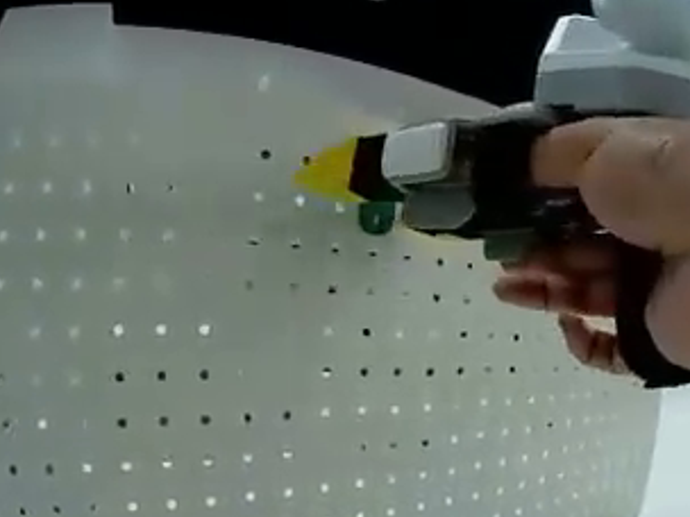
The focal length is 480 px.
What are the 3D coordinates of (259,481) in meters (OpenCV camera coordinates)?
(-0.059, 0.134, 0.276)

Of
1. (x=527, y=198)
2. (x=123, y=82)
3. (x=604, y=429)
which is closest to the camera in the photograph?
(x=527, y=198)

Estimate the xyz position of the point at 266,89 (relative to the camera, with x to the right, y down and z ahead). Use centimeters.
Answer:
(-5.3, -10.6, 28.8)

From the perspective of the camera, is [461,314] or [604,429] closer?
[461,314]

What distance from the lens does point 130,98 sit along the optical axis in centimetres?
25.6

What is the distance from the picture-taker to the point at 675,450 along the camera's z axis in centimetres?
71.6

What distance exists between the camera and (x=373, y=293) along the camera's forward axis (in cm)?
31.1

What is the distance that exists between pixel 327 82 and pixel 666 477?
29.43 inches

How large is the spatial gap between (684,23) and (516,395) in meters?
0.303

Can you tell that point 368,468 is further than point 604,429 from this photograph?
No

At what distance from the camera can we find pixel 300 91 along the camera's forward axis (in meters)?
0.297

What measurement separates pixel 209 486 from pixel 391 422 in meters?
0.131

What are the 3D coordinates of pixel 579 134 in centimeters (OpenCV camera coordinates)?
(7.6, -4.6, 14.7)

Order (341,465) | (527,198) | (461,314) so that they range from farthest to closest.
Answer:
1. (461,314)
2. (341,465)
3. (527,198)

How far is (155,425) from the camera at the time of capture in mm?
255

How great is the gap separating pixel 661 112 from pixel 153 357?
0.271 metres

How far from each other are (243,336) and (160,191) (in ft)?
0.325

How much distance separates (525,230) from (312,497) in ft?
0.709

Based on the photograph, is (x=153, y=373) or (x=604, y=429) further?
(x=604, y=429)

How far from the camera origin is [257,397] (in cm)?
28.0

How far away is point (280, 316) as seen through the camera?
287mm

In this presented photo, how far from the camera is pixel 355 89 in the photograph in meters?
0.314

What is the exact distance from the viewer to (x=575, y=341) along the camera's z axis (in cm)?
18.2
